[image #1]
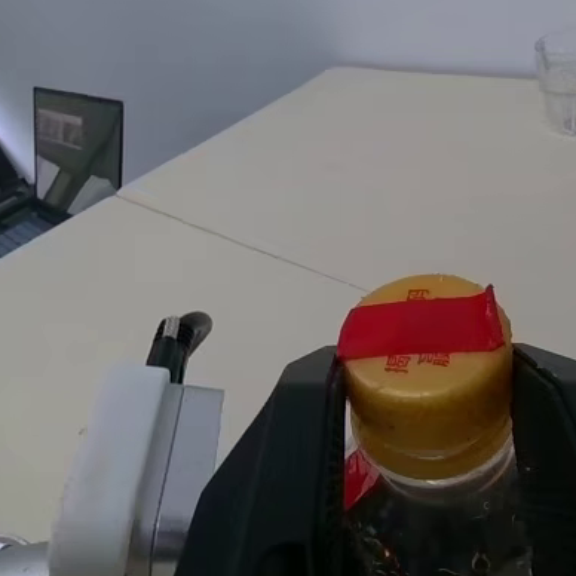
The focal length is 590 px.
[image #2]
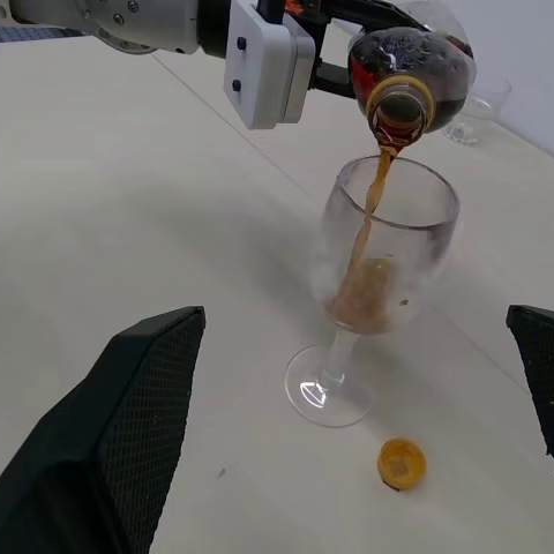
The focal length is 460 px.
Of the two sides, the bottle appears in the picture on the right.
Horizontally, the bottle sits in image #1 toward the right.
